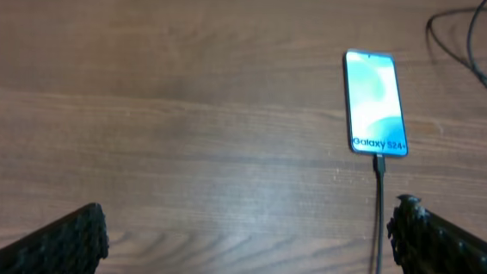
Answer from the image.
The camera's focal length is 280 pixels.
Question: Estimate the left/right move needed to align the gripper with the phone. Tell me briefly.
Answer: Close to 18.2 centimeters to the right.

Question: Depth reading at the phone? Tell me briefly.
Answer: Estimated at 38.5 centimeters.

